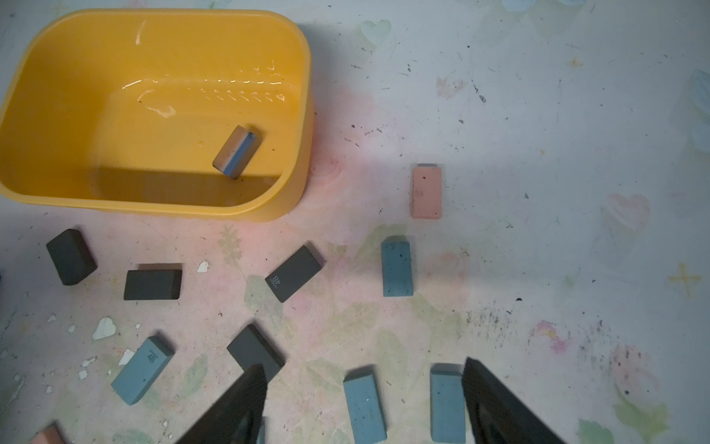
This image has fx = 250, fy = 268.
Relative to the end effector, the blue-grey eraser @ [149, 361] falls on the left.
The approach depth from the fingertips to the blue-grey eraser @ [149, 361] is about 7.7 cm.
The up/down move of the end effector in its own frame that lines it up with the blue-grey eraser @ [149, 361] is 9.9 cm down.
